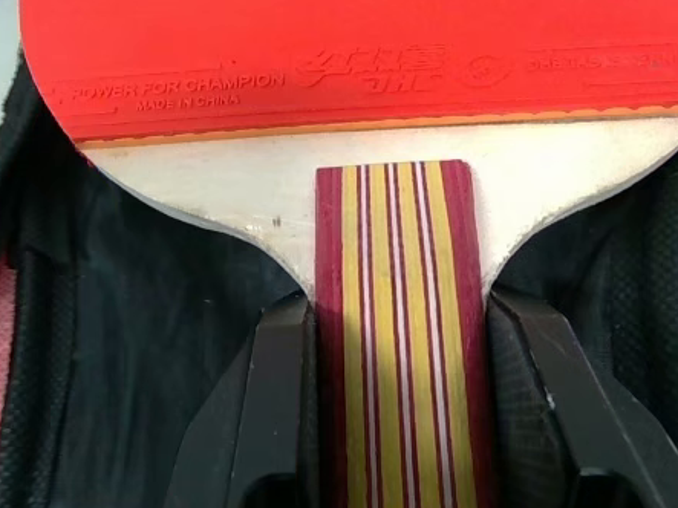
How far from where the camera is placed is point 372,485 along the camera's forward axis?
3.02 inches

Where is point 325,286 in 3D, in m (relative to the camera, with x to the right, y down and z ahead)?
(-0.002, 0.005, 0.090)

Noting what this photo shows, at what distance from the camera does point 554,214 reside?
98 mm

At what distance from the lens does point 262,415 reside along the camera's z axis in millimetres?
65

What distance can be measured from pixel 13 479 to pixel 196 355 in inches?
1.36

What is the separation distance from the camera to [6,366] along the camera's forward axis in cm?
10.3

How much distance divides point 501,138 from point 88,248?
81 millimetres

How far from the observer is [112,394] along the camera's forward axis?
0.106 m

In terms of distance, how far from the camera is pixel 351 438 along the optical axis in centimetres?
7.9

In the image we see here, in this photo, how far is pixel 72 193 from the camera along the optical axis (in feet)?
0.403

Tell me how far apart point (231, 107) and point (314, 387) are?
2.18 inches

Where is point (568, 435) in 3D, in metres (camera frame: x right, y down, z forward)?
(0.023, 0.019, 0.062)

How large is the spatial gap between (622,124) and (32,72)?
106mm

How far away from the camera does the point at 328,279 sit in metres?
0.091

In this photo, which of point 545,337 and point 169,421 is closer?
point 545,337

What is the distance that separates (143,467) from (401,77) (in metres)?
0.079

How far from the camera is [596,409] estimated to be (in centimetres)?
6.4

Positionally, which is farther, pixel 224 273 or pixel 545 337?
pixel 224 273

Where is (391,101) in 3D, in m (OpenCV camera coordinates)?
(0.009, -0.027, 0.105)

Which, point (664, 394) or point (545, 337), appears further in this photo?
point (664, 394)

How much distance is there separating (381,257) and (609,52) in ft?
0.190
